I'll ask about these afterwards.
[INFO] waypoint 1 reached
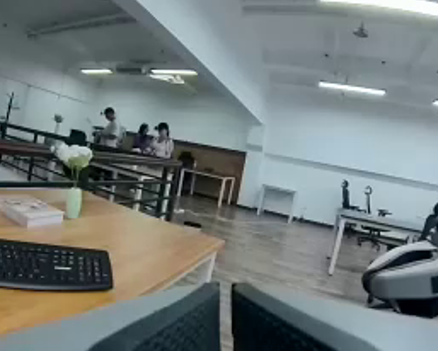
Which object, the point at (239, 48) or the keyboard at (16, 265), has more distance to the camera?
The point at (239, 48)
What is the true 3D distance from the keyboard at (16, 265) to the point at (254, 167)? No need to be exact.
5.7 metres
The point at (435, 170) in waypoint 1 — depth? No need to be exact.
4.8 metres
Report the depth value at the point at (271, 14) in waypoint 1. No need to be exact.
3.3 metres
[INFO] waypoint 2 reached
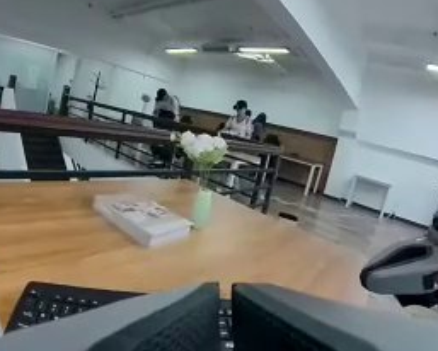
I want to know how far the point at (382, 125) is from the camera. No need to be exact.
4.8 metres
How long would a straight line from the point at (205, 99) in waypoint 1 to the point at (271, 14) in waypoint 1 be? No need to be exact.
3.1 metres
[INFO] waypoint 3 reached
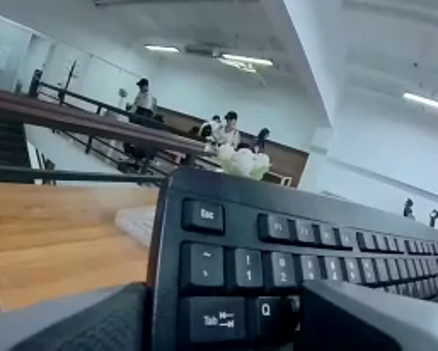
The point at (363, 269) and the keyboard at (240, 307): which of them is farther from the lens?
The point at (363, 269)
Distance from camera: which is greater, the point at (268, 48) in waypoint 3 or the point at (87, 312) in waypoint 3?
The point at (268, 48) in waypoint 3
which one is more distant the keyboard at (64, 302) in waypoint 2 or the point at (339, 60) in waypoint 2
The point at (339, 60) in waypoint 2
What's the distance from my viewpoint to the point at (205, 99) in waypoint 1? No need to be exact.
6.2 metres
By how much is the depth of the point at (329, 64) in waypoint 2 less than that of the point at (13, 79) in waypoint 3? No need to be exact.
1.5 metres
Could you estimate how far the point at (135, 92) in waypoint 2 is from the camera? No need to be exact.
6.3 metres
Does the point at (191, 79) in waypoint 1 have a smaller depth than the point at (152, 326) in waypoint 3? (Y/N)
N
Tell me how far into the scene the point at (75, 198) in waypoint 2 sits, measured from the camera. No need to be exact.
0.8 metres
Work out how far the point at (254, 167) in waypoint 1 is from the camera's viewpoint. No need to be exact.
6.0 metres
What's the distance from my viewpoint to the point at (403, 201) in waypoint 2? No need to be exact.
4.6 metres
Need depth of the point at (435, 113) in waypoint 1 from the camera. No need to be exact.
4.8 metres
